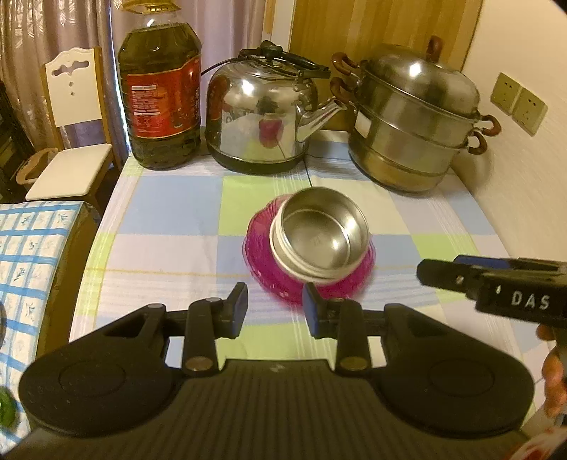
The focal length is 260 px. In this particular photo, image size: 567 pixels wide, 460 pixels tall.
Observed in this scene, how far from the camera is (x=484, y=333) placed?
0.321 metres

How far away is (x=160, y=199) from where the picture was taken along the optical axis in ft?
1.462

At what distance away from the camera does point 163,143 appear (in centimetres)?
45.2

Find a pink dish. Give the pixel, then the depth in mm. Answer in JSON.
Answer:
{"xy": [284, 282], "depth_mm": 325}

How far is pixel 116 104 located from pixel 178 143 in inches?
45.50

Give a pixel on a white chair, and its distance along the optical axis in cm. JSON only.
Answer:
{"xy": [70, 117], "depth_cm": 97.4}

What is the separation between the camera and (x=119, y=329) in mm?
71

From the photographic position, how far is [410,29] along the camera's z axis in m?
0.455

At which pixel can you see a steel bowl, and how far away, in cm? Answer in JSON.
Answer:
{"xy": [319, 237], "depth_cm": 34.8}

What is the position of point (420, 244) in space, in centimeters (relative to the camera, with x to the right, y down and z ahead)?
(26.8, 3.8, 44.3)

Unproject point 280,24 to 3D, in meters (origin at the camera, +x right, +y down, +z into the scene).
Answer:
(0.008, -0.542, 0.568)

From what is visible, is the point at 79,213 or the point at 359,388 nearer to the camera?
the point at 359,388

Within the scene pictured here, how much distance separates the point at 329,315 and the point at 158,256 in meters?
0.336

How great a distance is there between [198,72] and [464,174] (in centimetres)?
72.1

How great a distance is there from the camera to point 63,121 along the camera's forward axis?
38.34 inches

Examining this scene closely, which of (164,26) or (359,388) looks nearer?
(359,388)

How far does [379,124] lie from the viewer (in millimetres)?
448

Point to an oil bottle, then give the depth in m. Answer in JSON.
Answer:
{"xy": [159, 88], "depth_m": 0.366}

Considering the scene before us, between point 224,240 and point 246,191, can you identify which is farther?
point 246,191

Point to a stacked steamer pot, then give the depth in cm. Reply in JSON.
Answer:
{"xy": [415, 120], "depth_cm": 39.9}

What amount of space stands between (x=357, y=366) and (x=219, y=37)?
58.63 inches

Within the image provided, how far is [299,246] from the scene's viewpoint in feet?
1.095

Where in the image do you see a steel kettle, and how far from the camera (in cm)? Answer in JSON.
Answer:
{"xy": [262, 113], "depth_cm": 43.5}
